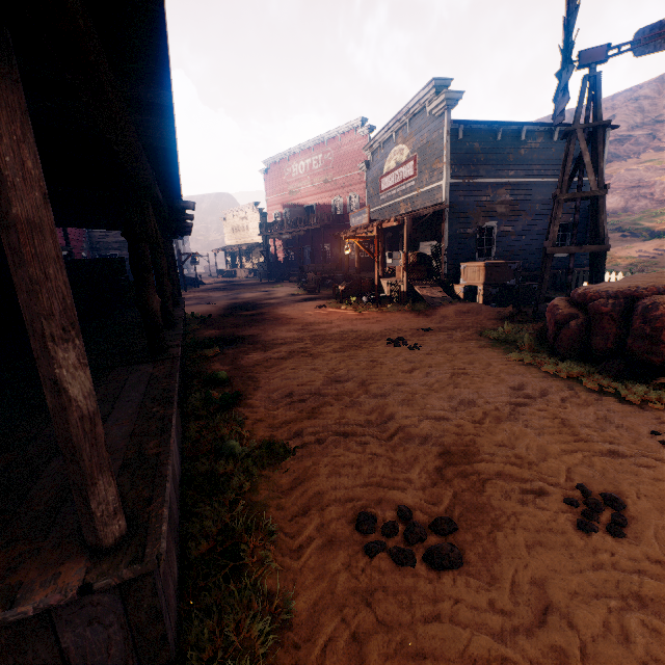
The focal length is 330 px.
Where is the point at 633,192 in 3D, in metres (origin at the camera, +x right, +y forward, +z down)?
(38.45, 42.50, -17.86)

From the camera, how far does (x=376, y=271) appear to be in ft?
47.1

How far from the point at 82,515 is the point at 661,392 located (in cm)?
710

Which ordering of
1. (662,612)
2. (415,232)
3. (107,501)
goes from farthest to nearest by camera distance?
(415,232) → (662,612) → (107,501)

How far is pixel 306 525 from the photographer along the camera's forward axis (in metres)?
3.11

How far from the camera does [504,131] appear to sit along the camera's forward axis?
13789 millimetres

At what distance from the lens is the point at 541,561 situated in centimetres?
263

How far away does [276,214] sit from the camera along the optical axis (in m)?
38.1

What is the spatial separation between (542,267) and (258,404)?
9.85m

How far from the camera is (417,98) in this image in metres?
14.5

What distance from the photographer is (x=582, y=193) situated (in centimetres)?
898

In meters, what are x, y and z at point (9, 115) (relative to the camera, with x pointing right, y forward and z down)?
(-1.31, 1.35, -0.88)

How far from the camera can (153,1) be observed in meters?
1.54

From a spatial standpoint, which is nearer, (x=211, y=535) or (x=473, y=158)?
(x=211, y=535)

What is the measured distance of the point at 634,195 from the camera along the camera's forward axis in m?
42.1

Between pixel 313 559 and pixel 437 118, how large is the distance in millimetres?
15998

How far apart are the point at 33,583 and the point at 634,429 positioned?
6094 mm

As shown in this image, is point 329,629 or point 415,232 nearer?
point 329,629

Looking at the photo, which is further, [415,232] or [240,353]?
[415,232]

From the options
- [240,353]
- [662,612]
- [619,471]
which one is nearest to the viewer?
[662,612]

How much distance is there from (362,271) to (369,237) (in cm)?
952

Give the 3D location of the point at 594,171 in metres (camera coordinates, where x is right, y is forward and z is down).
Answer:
(7.43, 9.41, -4.55)

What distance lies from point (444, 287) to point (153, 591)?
1455 centimetres
